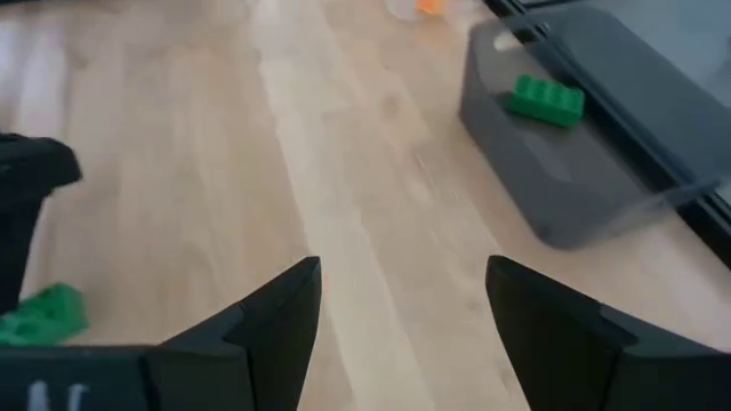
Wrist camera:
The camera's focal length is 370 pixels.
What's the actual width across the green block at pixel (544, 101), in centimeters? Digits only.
3.8

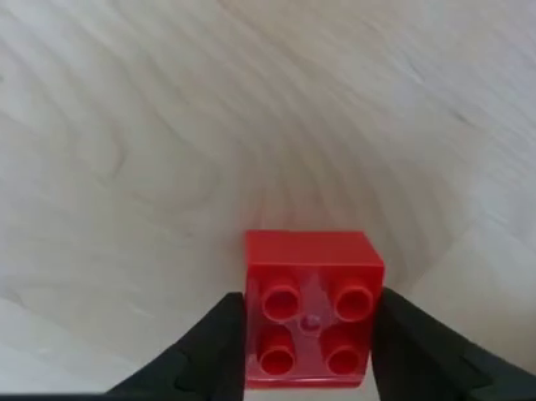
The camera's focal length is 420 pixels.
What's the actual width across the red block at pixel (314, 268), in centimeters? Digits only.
2.9

